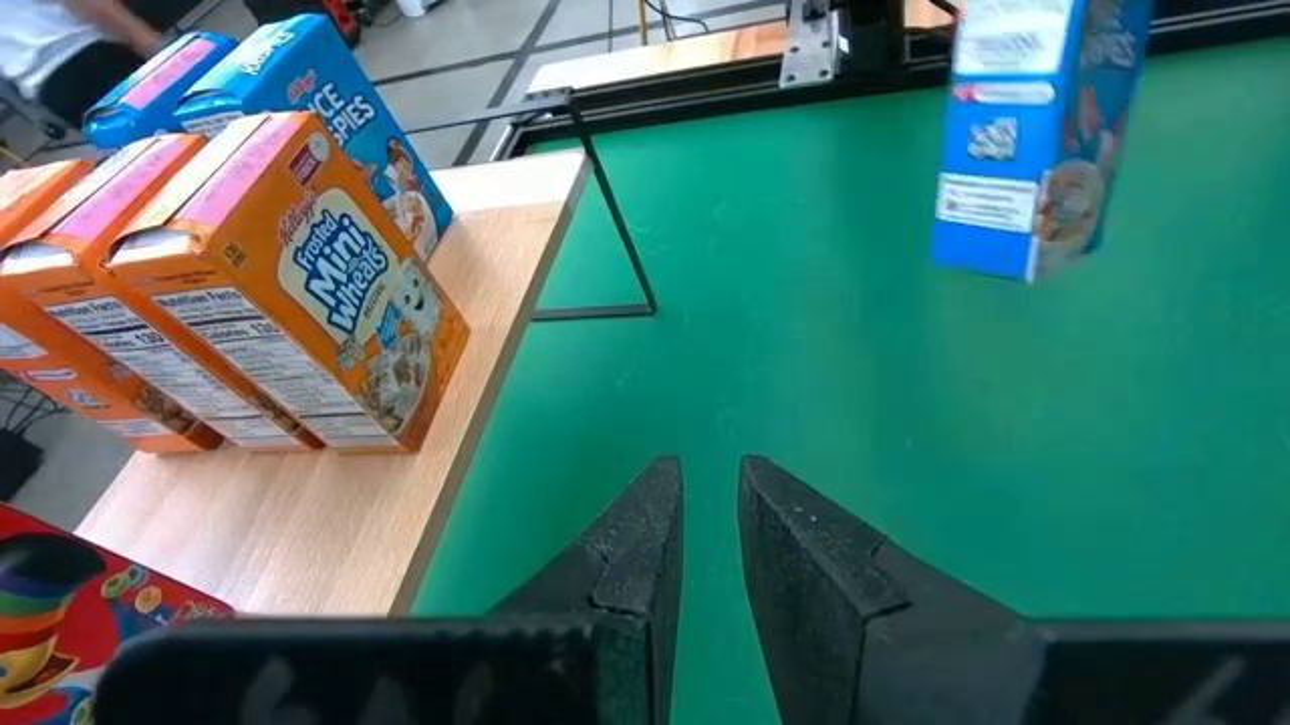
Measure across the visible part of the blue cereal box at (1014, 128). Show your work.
Actual span ≈ 7.0 cm
Edge pixels: (947, 118), (1118, 145)
Span in the image = sqrt((1118 - 947)^2 + (145 - 118)^2) = 173 px
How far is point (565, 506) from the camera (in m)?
0.418
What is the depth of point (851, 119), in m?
0.581
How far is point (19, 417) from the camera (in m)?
2.246
